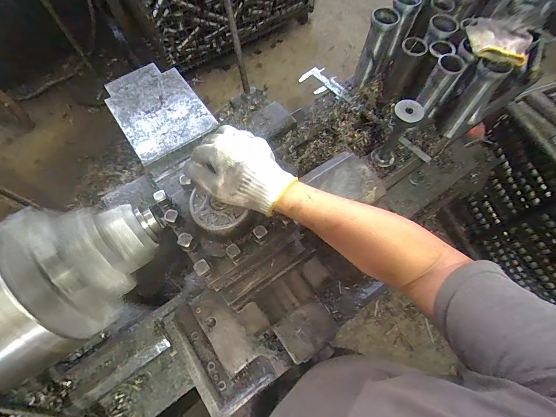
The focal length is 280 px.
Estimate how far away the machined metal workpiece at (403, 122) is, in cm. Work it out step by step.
Opposite edges: (416, 101), (374, 163)
Physical size ≈ 16.4 cm
Size in the image = √((416 − 374)² + (163 − 101)²) = 75 px
Distance from the camera = focal length × physical size / size in the image = 280 × 16.4 / 75 = 61.2 cm
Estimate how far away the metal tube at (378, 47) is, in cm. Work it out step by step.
Opposite edges: (385, 7), (361, 87)
Physical size ≈ 20.7 cm
Size in the image = √((385 − 361)² + (87 − 7)²) = 84 px
Distance from the camera = focal length × physical size / size in the image = 280 × 20.7 / 84 = 69.0 cm
